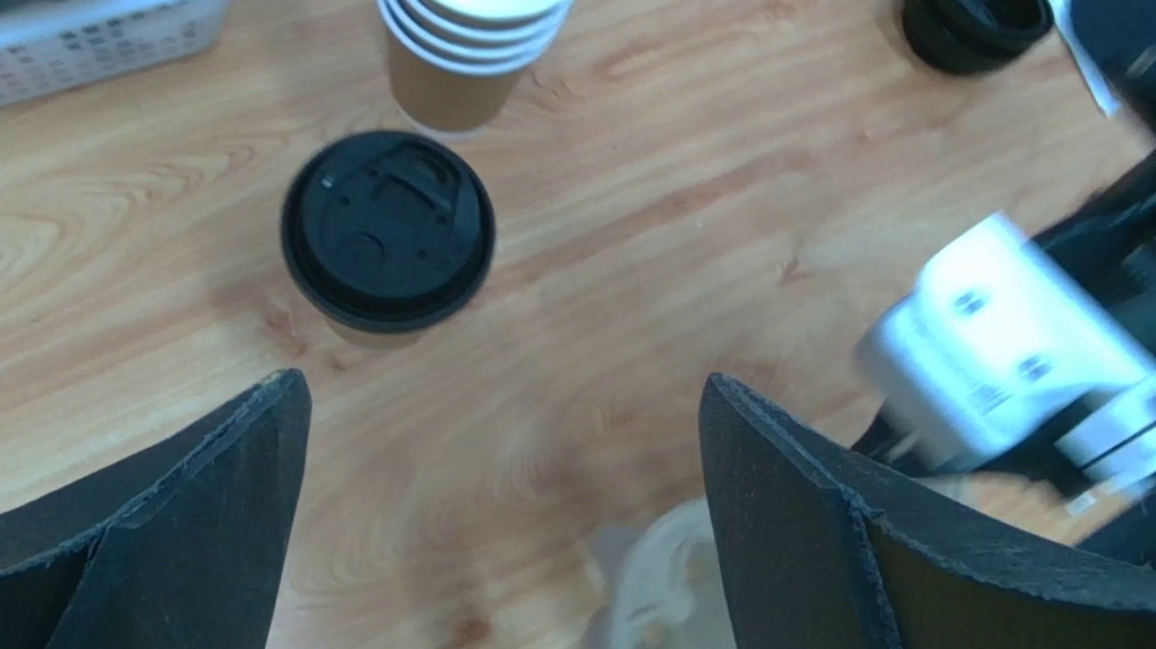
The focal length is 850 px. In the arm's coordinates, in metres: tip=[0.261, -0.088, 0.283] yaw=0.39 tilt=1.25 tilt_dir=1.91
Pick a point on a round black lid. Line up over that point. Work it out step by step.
Round black lid: pixel (387, 217)
Going straight down, the gripper lands at: (407, 533)
Gap right in the image ~ -0.021 m
Gap up in the image ~ 0.114 m
Image right, in the arm's axes = (cos(yaw), sin(yaw)) = (cos(0.39), sin(0.39)) = (0.925, 0.380)
Image up, in the arm's axes = (-sin(yaw), cos(yaw)) = (-0.380, 0.925)
Move = gap right * image right + gap up * image up = -0.021 * (0.925, 0.380) + 0.114 * (-0.380, 0.925) = (-0.063, 0.097) m
Target = tip + move = (0.261, -0.088) + (-0.063, 0.097) = (0.198, 0.009) m
Distance to move = sqrt((-0.063)**2 + 0.097**2) = 0.116 m
Lined up already (within 0.02 m)? 0.116 >= 0.02, so no
